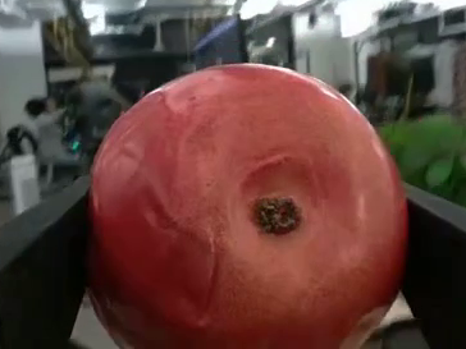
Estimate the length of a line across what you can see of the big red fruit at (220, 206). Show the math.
Real size ≈ 6.5 cm
Edge pixels: (90, 206), (405, 206)
Size in the image = 405 − 90 = 315 px
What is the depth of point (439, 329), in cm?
8.1
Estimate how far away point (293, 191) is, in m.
0.08
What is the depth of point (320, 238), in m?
0.08
